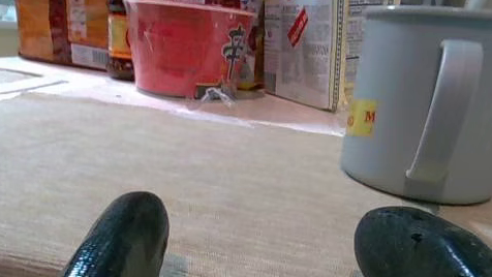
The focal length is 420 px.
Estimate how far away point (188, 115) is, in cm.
32.9
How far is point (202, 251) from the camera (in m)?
0.126
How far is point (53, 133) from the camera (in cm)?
23.6
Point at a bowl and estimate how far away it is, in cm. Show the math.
Position in the image: (188, 47)
Edges: (129, 43), (243, 57)
Span in the image = √((243 − 129)² + (57 − 43)²) = 115 px
True span ≈ 11.3 cm
Depth = focal length × true span / span in the image = 420 × 11.3 / 115 = 41.3 cm
